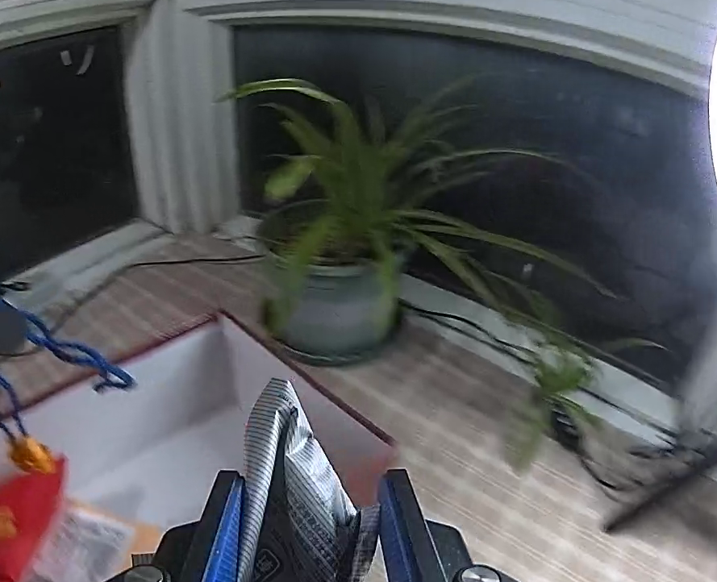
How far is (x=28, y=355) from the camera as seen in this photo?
469mm

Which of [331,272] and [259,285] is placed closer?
[331,272]

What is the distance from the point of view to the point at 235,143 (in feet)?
2.239

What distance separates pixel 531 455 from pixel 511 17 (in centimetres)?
37.3

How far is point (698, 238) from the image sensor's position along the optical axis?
37.5 centimetres

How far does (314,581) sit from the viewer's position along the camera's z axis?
0.101 metres

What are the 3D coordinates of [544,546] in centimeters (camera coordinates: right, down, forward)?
(14.7, 18.7, 32.4)

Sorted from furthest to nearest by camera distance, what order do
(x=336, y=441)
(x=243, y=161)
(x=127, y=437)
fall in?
(x=243, y=161), (x=127, y=437), (x=336, y=441)

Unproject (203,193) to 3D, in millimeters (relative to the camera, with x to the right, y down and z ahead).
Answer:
(-222, -147, 694)

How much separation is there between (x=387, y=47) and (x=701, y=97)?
314 millimetres

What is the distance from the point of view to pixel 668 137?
35.8 centimetres

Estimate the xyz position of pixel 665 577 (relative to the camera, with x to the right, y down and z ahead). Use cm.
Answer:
(25.4, 21.4, 29.3)

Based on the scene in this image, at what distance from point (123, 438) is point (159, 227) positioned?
43.1cm

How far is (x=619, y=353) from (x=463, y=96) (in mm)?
302

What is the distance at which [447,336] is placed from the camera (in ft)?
1.778

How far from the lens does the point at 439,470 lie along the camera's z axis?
386 mm

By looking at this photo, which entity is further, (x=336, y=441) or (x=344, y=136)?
(x=344, y=136)

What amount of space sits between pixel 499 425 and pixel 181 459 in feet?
0.924

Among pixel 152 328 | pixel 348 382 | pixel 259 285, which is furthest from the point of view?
pixel 259 285

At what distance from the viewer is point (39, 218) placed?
57.0 centimetres

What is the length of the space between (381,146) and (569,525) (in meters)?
0.353

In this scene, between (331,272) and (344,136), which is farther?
(331,272)

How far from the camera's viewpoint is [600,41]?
1.075 feet
